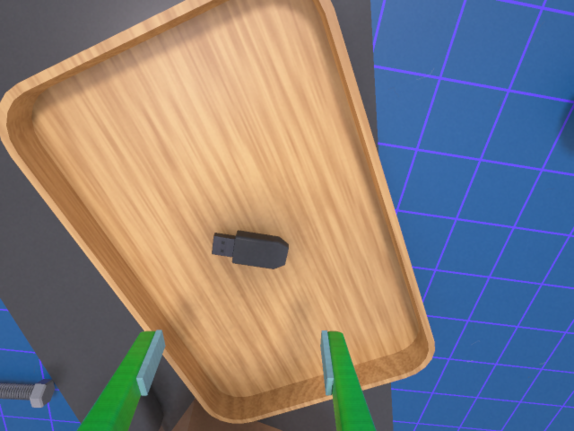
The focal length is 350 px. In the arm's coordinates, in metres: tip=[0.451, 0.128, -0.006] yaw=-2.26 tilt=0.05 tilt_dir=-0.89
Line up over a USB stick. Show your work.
USB stick: at (252, 249)
Where the gripper would land: (253, 251)
Offset right in the picture ≈ -0.001 m
Offset up in the picture ≈ 0.002 m
Picture right, in the arm's axes = (cos(yaw), sin(yaw)) = (cos(-2.26), sin(-2.26)) = (-0.636, -0.772)
Picture up, in the arm's axes = (-sin(yaw), cos(yaw)) = (0.772, -0.636)
Move = offset right · picture right + offset up · picture up = -0.001 · (-0.636, -0.772) + 0.002 · (0.772, -0.636) = (0.002, -0.001) m
New position = tip + move = (0.451, 0.128) + (0.002, -0.001) = (0.453, 0.127) m
Length of the move = √(0.002² + (-0.001)²) = 0.002 m
Lined up to begin with (within 0.02 m)? 0.002 < 0.02, so yes
